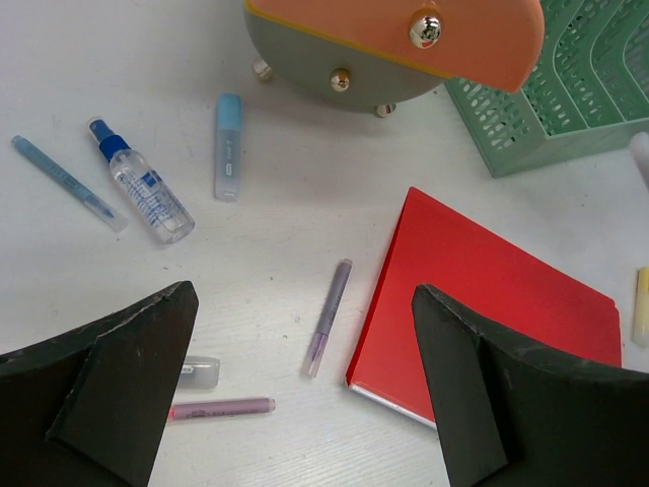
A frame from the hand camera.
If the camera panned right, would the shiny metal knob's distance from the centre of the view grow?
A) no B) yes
A
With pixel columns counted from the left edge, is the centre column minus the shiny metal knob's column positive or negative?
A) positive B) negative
B
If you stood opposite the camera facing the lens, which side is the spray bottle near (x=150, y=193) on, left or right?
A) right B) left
A
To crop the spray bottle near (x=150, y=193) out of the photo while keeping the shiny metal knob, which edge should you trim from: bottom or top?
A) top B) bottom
B
